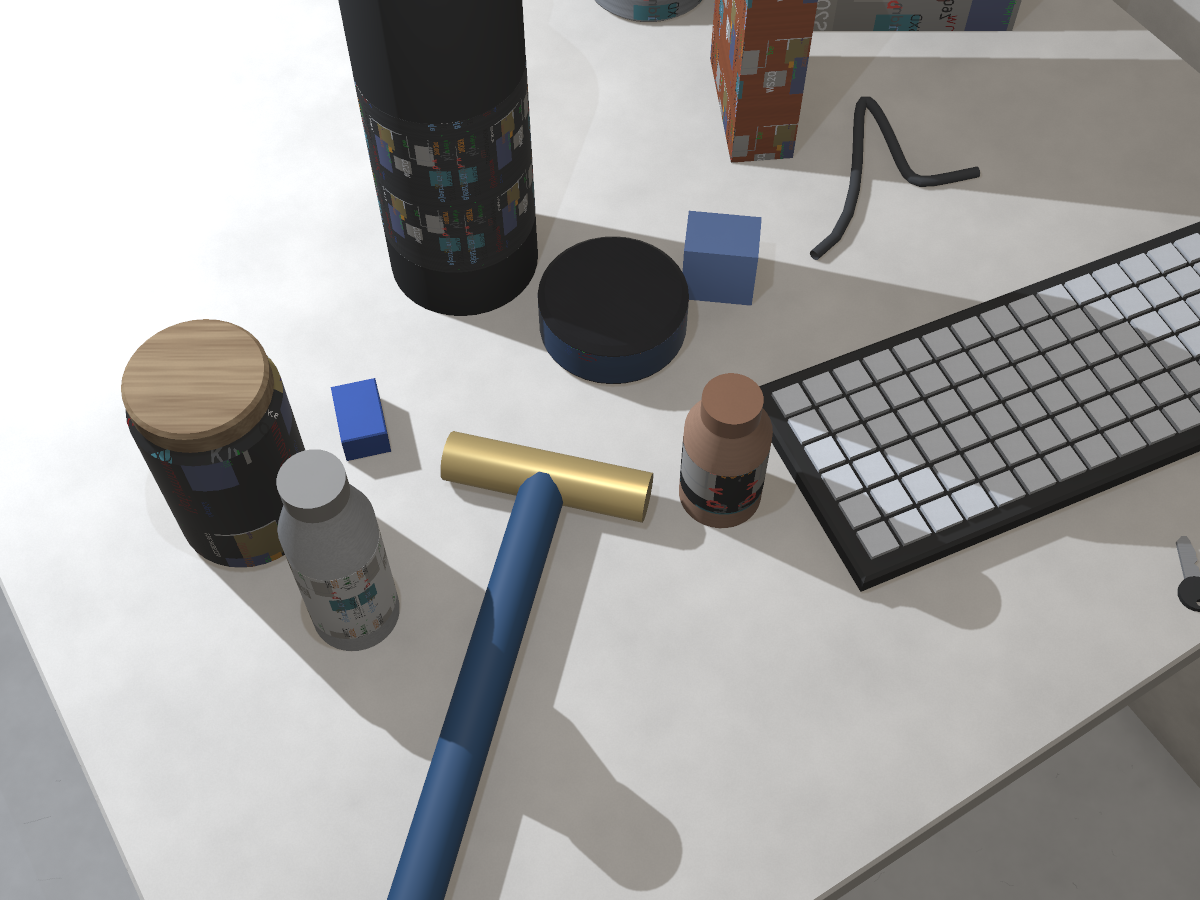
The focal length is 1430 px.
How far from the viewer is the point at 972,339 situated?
80.3 centimetres

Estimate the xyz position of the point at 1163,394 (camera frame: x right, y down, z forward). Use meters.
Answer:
(0.308, -0.030, 0.783)

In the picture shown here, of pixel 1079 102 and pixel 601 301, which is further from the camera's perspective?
pixel 1079 102

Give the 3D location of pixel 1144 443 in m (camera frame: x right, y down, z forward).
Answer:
(0.292, -0.003, 0.767)

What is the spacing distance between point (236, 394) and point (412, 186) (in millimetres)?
161

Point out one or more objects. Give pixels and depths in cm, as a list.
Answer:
- can [613, 309]: 79.3 cm

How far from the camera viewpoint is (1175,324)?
0.81 meters

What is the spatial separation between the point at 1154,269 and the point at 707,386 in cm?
30.8

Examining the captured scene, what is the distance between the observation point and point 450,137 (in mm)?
712

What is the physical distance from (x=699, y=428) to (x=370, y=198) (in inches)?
11.72

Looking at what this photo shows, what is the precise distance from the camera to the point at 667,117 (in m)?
0.92

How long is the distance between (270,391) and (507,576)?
0.15 metres

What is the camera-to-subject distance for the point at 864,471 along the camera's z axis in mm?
758

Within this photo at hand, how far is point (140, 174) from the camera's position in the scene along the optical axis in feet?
2.93

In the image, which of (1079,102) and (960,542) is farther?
(1079,102)

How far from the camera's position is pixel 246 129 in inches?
35.98

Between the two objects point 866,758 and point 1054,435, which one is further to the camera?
point 1054,435

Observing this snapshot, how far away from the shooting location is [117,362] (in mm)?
818
